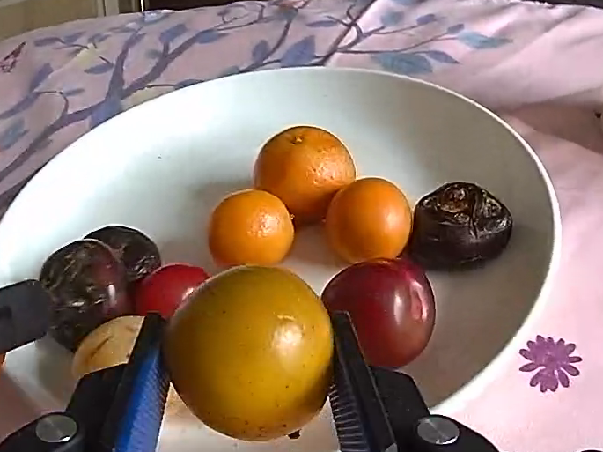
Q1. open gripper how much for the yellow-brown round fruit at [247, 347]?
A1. I'd say 1.3 inches.

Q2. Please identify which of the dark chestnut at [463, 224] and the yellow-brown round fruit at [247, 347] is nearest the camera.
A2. It looks like the yellow-brown round fruit is nearer.

